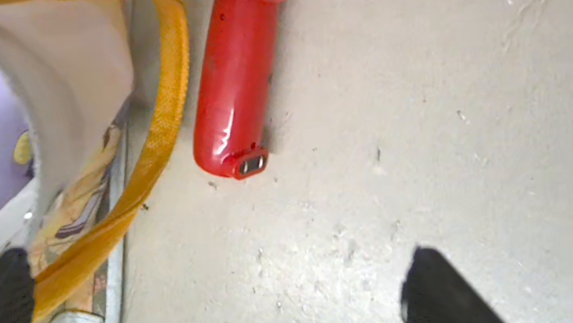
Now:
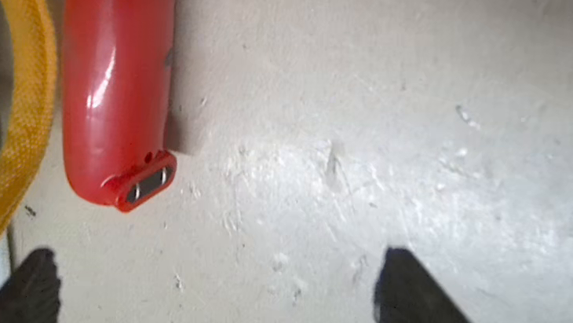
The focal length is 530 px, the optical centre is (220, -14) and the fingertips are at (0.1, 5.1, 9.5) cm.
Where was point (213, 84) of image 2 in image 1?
[295, 102]
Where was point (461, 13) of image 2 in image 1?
[459, 52]
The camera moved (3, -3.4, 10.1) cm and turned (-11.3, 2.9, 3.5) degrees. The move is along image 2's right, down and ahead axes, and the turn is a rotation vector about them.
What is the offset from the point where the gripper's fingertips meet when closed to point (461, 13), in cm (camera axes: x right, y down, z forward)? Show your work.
Match in image 1: (459, 52)
Lens distortion: small, but non-square pixels can throw off triangulation
Depth ≈ 14.6 cm
Right of the camera = (x - centre x) * depth / focal length = (461 - 220) * 14.6 / 530 = 6.6 cm
Down from the camera = (y - centre y) * depth / focal length = (13 - (-14)) * 14.6 / 530 = 0.7 cm
From the fingertips = (right, down, depth) - fingertips = (6.6, 0.7, 14.6) - (0.1, 5.1, 9.5) = (6.5, -4.4, 5.1) cm
Between the fingers? no
